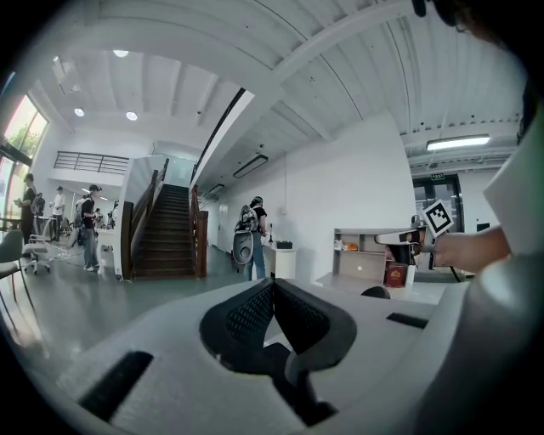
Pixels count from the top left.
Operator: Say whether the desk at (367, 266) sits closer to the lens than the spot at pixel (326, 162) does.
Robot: yes
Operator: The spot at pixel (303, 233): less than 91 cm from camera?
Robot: no
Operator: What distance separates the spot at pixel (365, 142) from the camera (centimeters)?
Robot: 137.7 cm
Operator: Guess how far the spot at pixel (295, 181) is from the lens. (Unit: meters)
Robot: 2.307 m
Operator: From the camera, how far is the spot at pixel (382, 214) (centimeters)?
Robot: 123.8 cm
